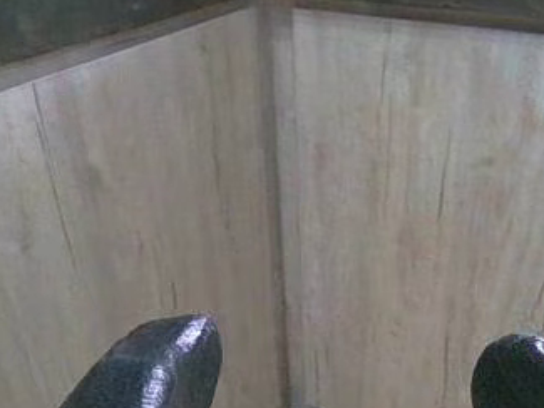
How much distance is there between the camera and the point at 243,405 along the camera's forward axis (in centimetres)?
97.3

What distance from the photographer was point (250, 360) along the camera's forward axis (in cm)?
96.1

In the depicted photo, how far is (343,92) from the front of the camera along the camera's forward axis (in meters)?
0.81

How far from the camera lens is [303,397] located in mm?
1074

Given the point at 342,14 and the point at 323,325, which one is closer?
the point at 342,14

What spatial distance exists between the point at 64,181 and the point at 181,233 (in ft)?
0.59

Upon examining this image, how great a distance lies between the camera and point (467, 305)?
2.711 feet

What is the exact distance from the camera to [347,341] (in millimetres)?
968

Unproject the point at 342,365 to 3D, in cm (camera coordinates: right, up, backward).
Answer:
(10.3, -24.0, -99.3)

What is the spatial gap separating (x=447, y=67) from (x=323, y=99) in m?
0.16

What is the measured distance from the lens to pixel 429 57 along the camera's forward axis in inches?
28.69

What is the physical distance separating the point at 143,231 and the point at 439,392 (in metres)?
0.47

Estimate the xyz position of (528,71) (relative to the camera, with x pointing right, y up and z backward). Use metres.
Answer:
(0.249, 0.128, -0.675)

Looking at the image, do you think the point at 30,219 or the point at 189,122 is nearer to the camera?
the point at 30,219

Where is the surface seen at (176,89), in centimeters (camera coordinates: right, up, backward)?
(-9.7, 11.4, -72.1)

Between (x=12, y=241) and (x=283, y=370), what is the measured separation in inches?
22.19

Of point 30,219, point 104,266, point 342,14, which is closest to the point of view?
point 30,219

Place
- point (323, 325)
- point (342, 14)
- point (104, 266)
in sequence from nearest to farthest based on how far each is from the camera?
point (104, 266) < point (342, 14) < point (323, 325)

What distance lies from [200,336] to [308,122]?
76.6cm

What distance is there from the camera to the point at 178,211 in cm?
76.3

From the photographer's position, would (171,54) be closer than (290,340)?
Yes

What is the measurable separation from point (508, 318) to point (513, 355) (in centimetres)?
75.8

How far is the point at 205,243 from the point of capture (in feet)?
2.67
